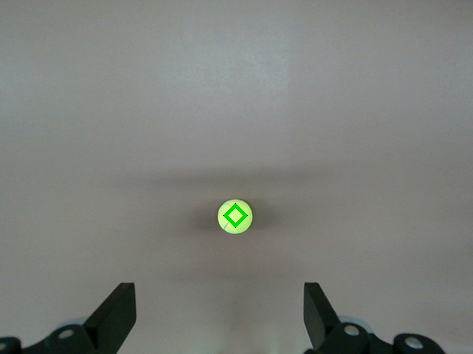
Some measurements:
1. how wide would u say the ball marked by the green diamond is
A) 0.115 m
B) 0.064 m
B) 0.064 m
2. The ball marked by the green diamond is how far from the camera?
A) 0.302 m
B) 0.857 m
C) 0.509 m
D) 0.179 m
C) 0.509 m
